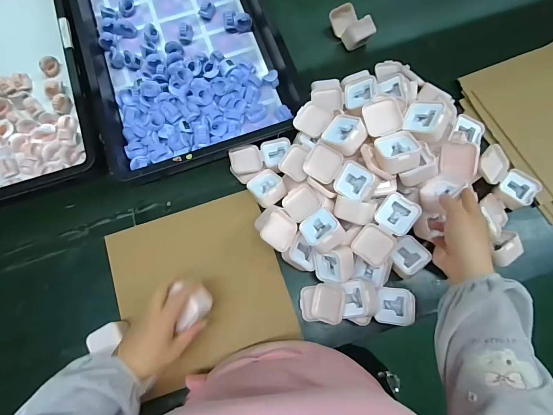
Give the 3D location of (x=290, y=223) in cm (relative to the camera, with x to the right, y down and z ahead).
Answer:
(2.2, 2.5, 52.8)

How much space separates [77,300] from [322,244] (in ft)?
1.44

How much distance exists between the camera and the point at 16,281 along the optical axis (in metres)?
0.57

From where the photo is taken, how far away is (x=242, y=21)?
69.0 cm

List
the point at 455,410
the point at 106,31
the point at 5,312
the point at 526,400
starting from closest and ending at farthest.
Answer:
the point at 526,400, the point at 455,410, the point at 5,312, the point at 106,31

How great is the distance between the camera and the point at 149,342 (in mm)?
414

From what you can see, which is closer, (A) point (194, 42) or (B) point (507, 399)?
(B) point (507, 399)

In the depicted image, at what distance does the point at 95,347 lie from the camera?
498mm

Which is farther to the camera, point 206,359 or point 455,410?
point 206,359

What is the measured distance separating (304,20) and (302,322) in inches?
24.15

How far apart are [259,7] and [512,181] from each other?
570 millimetres

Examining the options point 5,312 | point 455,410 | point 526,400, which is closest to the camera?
point 526,400

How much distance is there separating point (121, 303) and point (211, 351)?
6.98 inches

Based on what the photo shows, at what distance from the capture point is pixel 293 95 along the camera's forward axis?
624 millimetres

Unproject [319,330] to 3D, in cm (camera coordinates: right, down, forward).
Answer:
(6.8, 19.6, 53.8)

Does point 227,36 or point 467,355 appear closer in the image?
point 467,355

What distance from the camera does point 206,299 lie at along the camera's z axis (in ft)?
1.56

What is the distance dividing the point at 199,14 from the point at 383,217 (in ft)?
1.86

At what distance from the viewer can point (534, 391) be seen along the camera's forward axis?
1.049 ft

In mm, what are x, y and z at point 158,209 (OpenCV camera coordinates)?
(-216, 3, 604)

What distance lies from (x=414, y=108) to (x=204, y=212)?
0.39 m

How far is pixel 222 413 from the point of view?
259 millimetres

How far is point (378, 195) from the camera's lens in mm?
542
